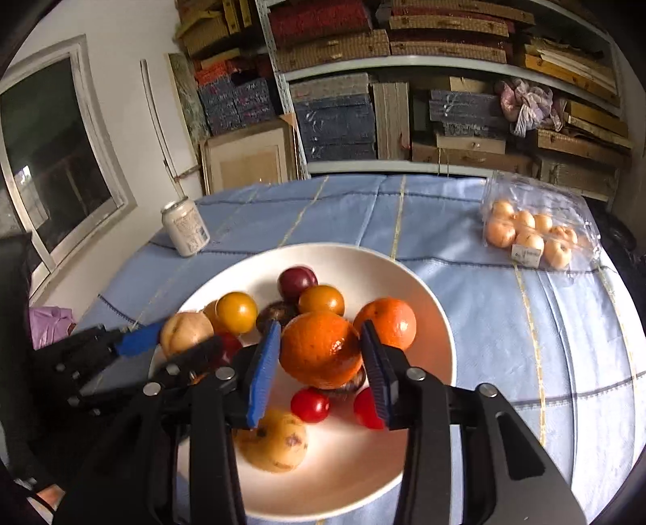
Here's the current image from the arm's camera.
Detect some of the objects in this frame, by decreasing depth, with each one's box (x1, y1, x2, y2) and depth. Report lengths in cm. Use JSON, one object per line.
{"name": "wooden picture frame", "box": [201, 118, 298, 195], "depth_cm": 116.9}
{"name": "metal shelf", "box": [307, 160, 495, 178], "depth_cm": 114.9}
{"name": "white soda can", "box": [161, 197, 210, 257], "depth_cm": 34.2}
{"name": "red cherry tomato", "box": [278, 266, 318, 303], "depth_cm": 22.6}
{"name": "small orange tomato", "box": [298, 285, 345, 316], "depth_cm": 20.1}
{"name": "small orange tomato", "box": [216, 292, 258, 335], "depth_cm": 19.5}
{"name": "red cherry tomato", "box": [291, 388, 330, 423], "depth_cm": 14.3}
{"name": "yellow potato", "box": [160, 312, 214, 359], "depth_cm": 14.1}
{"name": "red cherry tomato", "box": [353, 387, 385, 430], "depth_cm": 13.5}
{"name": "white bowl", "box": [178, 244, 456, 522], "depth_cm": 12.2}
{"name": "yellow potato", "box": [235, 409, 308, 473], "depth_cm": 11.2}

